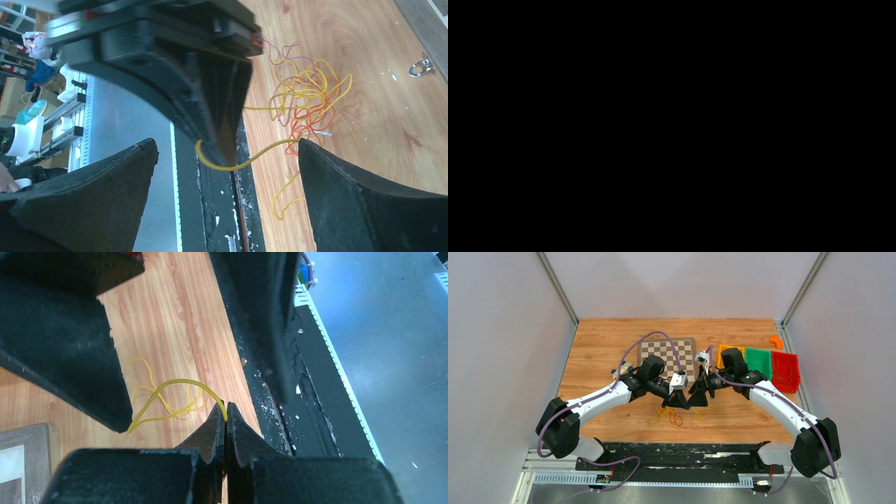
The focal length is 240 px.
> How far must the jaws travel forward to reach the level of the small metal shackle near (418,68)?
131 millimeters along the approach axis.
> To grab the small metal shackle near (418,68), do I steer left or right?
right
